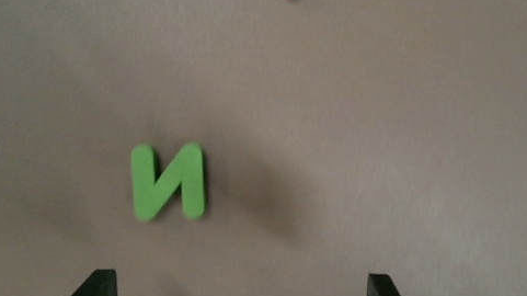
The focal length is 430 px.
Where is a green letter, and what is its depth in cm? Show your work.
Pixel: (182, 172)
Endpoints: (133, 183), (203, 180)
Span in the image = √((203 - 133)² + (183 - 180)²) = 70 px
Actual span ≈ 3.0 cm
Distance from the camera = focal length × actual span / span in the image = 430 × 3.0 / 70 = 18.4 cm
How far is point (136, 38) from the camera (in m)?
0.18
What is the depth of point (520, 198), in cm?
20.0
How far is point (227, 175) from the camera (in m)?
0.19
